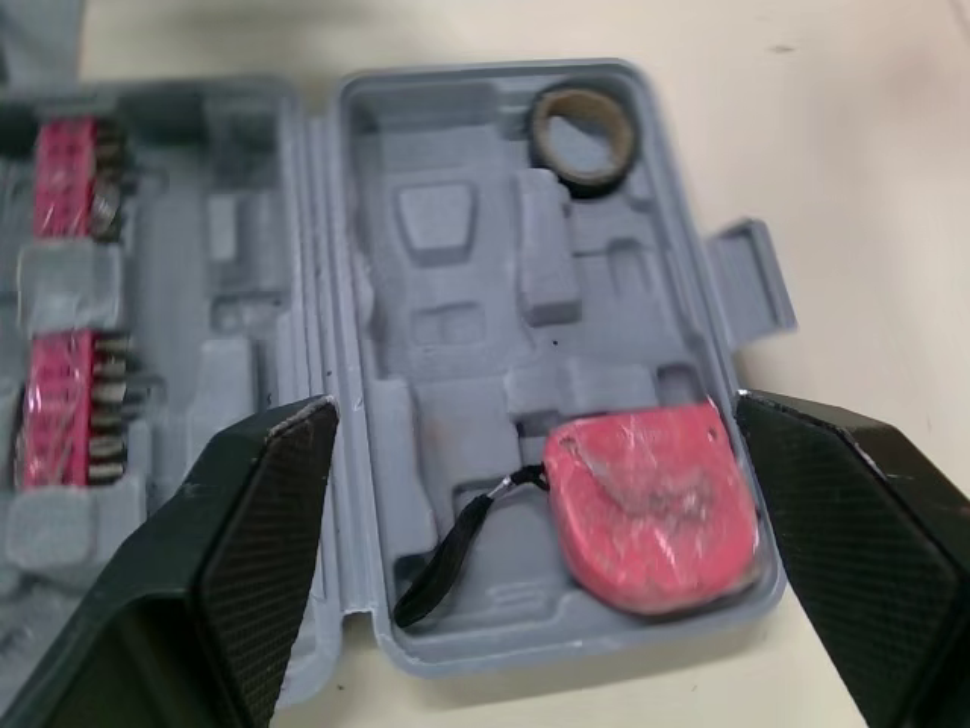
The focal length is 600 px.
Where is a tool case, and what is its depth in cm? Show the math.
Location: (338, 254)
Opposite edges: (397, 70), (397, 665)
Apparent size = 665 − 70 = 595 px
Real size ≈ 19.7 cm
Depth = focal length × real size / apparent size = 600 × 19.7 / 595 = 19.9 cm
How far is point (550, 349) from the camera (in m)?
0.20
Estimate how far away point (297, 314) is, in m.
0.19
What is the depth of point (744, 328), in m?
0.20
